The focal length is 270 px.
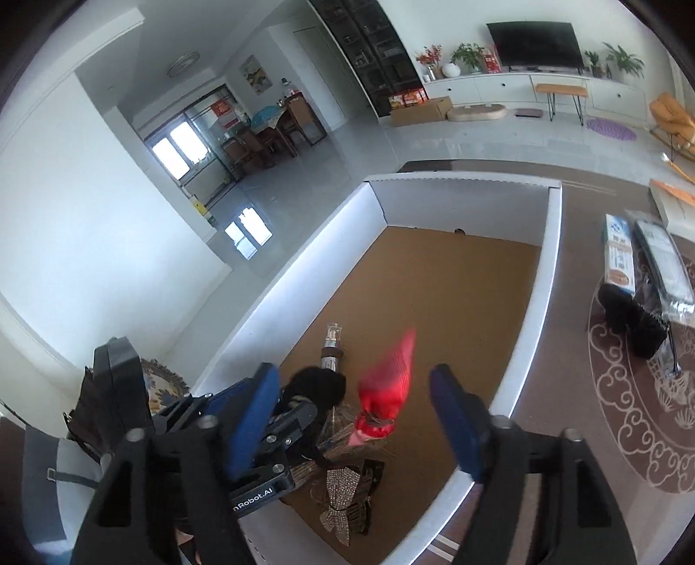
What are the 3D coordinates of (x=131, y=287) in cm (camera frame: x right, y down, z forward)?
(-166.9, -9.0, 151.9)

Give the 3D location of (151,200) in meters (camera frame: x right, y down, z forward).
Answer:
(-1.467, -0.724, 1.448)

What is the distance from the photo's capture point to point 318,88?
331.0cm

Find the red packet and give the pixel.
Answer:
(387, 382)

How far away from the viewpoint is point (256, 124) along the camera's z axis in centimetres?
351.4

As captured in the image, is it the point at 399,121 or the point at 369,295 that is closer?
the point at 369,295

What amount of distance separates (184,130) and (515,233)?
5.576m

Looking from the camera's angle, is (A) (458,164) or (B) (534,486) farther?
(A) (458,164)

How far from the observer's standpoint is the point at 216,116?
3705 millimetres

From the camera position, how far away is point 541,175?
0.379m

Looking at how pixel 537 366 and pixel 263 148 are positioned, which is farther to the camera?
pixel 263 148

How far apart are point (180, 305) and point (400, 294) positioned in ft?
6.983

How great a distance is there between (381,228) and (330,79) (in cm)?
457.1

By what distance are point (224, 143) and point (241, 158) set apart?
1.542 ft

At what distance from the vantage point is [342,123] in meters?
3.827

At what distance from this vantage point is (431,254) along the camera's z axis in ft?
1.227

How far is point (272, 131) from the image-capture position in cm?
353.6

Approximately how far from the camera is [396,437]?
0.790 ft
